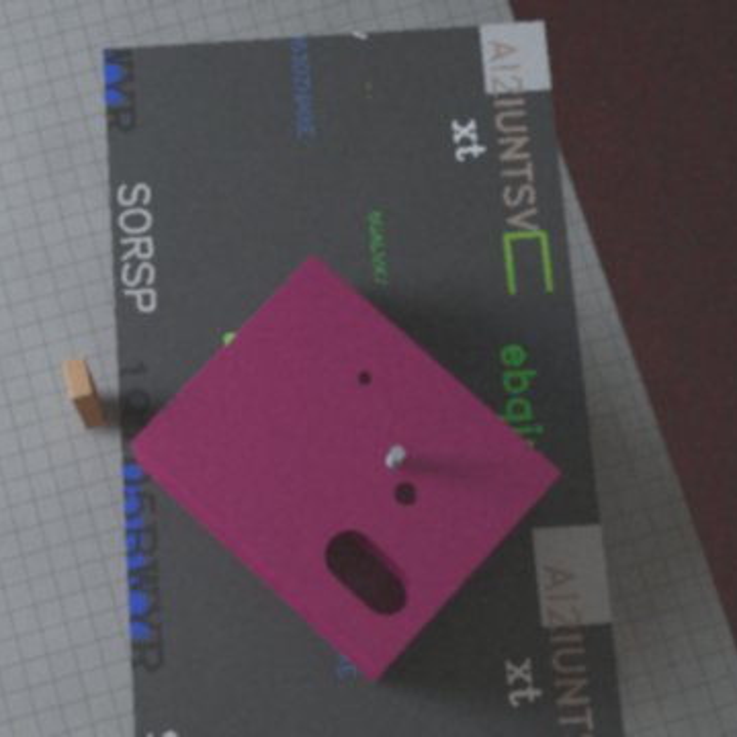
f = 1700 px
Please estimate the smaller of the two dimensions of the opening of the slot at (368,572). 3.2 centimeters
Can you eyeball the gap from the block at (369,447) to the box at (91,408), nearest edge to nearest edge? 3.5 centimeters
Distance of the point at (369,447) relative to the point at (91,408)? 17.8 centimeters
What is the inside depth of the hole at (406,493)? 1.0 centimeters
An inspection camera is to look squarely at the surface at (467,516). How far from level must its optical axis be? 90°
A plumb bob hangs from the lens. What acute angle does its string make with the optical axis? 14°
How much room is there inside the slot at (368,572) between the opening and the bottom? 4.4 centimeters
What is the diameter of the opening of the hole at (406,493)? 1.5 centimeters
